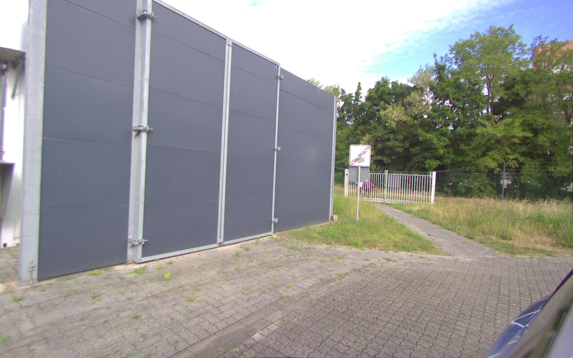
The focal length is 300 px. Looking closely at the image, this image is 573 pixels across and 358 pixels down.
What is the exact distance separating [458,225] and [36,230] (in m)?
10.1

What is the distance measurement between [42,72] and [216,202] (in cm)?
293

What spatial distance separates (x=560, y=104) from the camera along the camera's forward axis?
20385 millimetres

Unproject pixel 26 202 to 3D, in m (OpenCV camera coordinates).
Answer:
(-2.87, 0.29, 3.32)

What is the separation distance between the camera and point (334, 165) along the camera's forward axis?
910 cm

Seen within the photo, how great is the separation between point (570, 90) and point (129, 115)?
27.3 m

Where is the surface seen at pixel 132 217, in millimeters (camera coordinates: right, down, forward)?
(-2155, 586, 4258)

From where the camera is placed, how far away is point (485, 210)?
30.5ft

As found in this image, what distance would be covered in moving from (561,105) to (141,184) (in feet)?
87.4

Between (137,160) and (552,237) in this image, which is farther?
(552,237)

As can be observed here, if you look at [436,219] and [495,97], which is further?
[495,97]

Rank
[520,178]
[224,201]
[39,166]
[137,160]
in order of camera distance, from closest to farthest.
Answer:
[39,166], [137,160], [224,201], [520,178]

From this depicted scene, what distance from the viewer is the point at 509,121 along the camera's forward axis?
2178 cm

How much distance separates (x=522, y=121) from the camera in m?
22.0

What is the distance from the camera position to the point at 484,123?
23.3 m

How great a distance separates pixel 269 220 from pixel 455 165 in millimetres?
24572

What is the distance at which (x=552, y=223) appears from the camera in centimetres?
838

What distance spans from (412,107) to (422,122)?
3.26 m

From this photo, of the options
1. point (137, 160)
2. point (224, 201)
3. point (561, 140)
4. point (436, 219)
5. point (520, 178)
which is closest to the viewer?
point (137, 160)

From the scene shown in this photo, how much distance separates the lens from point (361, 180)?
23.8 meters

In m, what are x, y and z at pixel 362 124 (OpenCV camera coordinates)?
(10.53, -6.48, 39.19)

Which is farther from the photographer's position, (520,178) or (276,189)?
(520,178)

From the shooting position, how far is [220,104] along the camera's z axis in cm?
524
